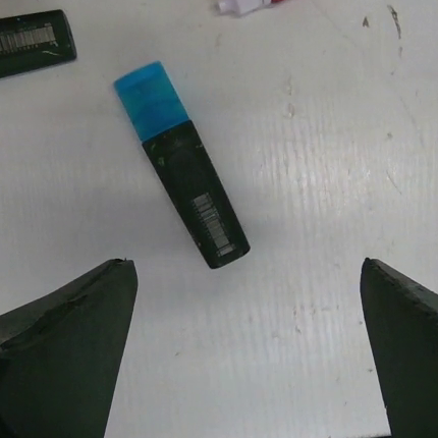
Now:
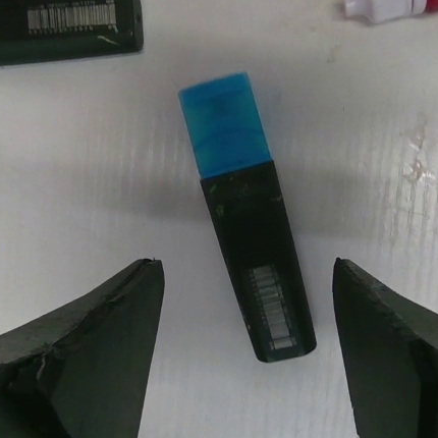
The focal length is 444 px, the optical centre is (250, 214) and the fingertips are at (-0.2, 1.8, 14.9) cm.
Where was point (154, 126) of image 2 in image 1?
[97, 117]
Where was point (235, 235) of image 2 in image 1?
[175, 177]
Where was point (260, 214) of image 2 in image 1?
[190, 158]
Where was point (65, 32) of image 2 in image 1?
[16, 51]
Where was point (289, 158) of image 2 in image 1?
[202, 120]
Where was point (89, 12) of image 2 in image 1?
[32, 34]
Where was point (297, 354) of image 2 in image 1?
[238, 256]
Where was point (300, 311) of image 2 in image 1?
[233, 223]
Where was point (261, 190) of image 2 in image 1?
[187, 142]
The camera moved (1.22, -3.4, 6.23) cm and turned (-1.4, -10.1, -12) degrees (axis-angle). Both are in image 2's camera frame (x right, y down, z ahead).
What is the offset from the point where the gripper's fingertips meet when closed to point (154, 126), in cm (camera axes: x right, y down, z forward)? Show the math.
In image 1: (97, 117)
Lens distortion: small
Corrected for the turn = (97, 117) rotated by (1.4, 10.1, 12) degrees = (203, 89)
Shift in x = 203 - 154 = 49 px
Pixels from centre = 203 - 250 = -47 px
Depth = (focal length * move right - pixels from centre * move ahead) / shift = (444 * 1.22 - (-47) * 6.23) / 49 = (541.68 - (-292.81)) / 49 = 834.49 / 49 = 17.0 cm
Right of the camera = (x - centre x) * depth / focal length = (154 - 250) * 17.0 / 444 = -3.7 cm
Down from the camera = (y - centre y) * depth / focal length = (126 - 214) * 17.0 / 444 = -3.4 cm
From the fingertips = (right, down, depth) - fingertips = (-3.7, -3.4, 17.0) - (-0.2, 1.8, 14.9) = (-3.5, -5.2, 2.1) cm
Between the fingers? no
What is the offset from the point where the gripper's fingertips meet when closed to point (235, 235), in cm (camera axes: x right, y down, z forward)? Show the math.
In image 1: (175, 177)
Lens distortion: small
Corrected for the turn = (175, 177) rotated by (1.4, 10.1, 12) degrees = (264, 160)
Shift in y = 160 - 235 = -75 px
Pixels from centre = 160 - 214 = -54 px
Depth = (focal length * move down - pixels from centre * move ahead) / shift = (444 * (-3.4) - (-54) * 6.23) / (-75) = (-1509.6 - (-336.42)) / (-75) = -1173.18 / (-75) = 15.6 cm
Right of the camera = (x - centre x) * depth / focal length = (235 - 250) * 15.6 / 444 = -0.5 cm
Down from the camera = (y - centre y) * depth / focal length = (235 - 214) * 15.6 / 444 = 0.7 cm
From the fingertips = (right, down, depth) - fingertips = (-0.5, 0.7, 15.6) - (-0.2, 1.8, 14.9) = (-0.3, -1.1, 0.7) cm
Between the fingers? maybe
